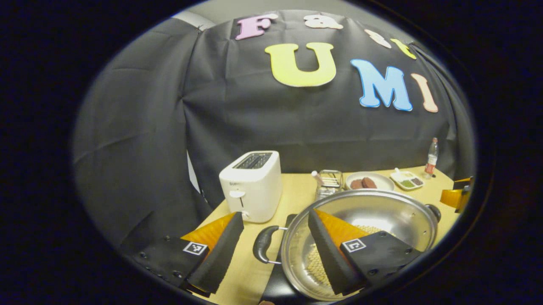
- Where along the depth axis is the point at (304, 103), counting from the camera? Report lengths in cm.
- The point at (304, 103) has a depth from the camera of 57.0 cm.
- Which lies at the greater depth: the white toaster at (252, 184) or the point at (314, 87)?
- Measured from the camera, the farther of the white toaster at (252, 184) and the point at (314, 87) is the point at (314, 87).
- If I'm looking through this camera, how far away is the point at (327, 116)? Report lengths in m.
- The point at (327, 116) appears at a camera distance of 0.567 m.
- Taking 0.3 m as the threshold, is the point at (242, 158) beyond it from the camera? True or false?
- True
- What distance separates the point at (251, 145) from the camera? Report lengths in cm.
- The depth of the point at (251, 145) is 67.0 cm.
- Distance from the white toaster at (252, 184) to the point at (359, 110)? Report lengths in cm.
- The straight-line distance between the point at (359, 110) and the white toaster at (252, 184) is 60.2 cm.
